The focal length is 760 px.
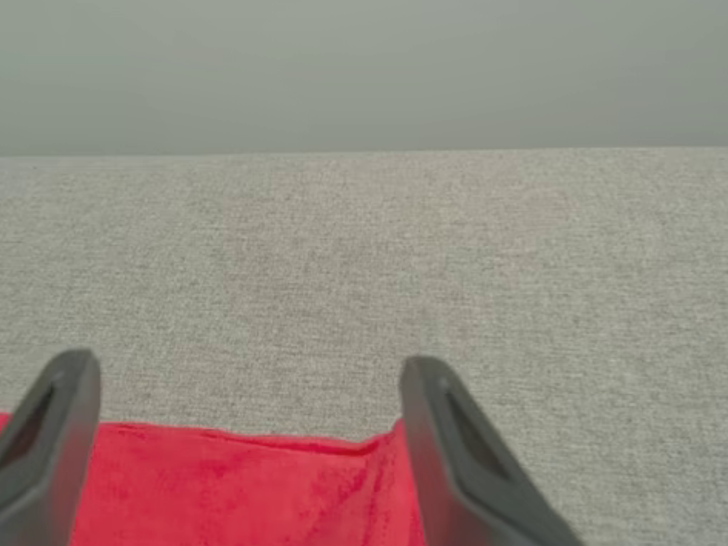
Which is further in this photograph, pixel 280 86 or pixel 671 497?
pixel 280 86

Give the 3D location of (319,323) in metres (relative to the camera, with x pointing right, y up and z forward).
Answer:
(-0.017, -0.019, 0.274)

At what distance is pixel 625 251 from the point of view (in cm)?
31.3

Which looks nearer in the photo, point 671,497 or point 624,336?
point 671,497

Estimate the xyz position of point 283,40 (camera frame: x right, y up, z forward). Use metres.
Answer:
(-0.059, 0.167, 0.552)

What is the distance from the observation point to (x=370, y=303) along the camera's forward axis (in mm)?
284

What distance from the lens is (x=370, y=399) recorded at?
9.64 inches

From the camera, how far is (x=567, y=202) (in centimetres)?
34.9

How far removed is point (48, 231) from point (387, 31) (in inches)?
11.96

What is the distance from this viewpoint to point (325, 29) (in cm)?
54.4

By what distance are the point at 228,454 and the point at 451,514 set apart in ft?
0.47

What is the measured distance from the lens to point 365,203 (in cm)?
34.9

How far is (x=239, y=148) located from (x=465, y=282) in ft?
1.20

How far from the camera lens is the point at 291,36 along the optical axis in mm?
548

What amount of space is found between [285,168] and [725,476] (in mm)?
239

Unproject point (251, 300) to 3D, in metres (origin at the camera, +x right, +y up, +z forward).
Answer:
(-0.043, -0.011, 0.284)

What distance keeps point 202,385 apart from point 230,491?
0.156 feet

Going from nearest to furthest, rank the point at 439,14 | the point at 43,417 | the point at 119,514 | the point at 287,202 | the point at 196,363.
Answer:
the point at 43,417 → the point at 119,514 → the point at 196,363 → the point at 287,202 → the point at 439,14

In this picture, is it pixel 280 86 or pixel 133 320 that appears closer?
pixel 133 320

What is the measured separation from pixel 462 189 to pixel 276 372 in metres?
0.15

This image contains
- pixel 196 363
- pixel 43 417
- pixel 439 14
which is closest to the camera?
pixel 43 417

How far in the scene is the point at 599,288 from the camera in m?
0.29

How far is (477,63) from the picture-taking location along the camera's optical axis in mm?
548
